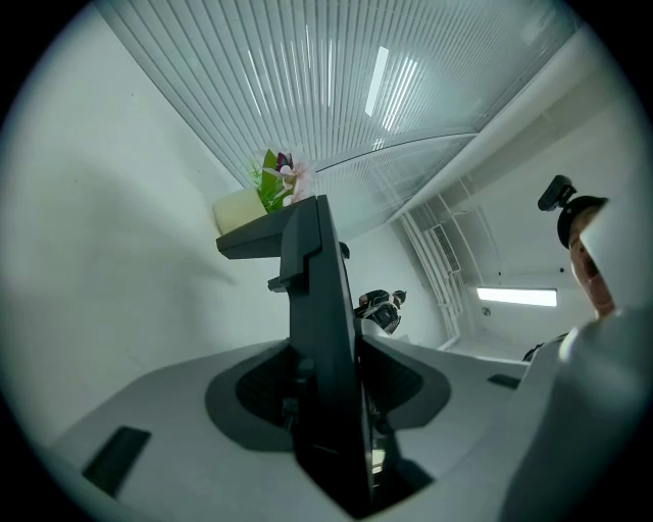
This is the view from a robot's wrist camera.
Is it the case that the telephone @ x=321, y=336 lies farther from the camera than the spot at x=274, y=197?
no
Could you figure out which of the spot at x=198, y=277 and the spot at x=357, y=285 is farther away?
the spot at x=357, y=285
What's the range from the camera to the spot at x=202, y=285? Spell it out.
one hundred twenty-five millimetres
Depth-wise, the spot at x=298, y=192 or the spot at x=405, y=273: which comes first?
the spot at x=298, y=192
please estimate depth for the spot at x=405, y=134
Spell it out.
five hundred forty millimetres
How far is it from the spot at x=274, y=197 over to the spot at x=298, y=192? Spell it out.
thirty-seven millimetres
